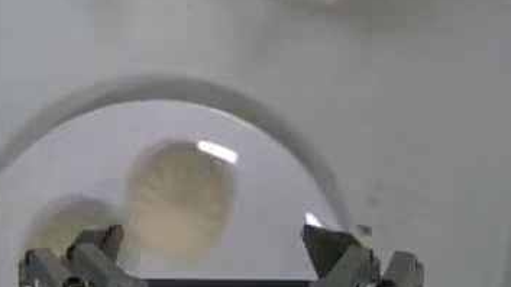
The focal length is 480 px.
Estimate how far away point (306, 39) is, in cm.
42.6
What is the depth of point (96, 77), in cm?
39.7
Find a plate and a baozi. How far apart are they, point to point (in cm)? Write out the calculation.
Plate: pixel (15, 187), depth ≈ 35.9 cm
Baozi: pixel (178, 194), depth ≈ 39.2 cm
Gap across the image ≈ 12.4 cm
Depth gap = 39.2 − 35.9 = 3.3 cm
Straight-line distance = √(gap across the image² + depth gap²) = √(12.4² + 3.3²) = 12.8 cm
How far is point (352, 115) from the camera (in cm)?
42.8
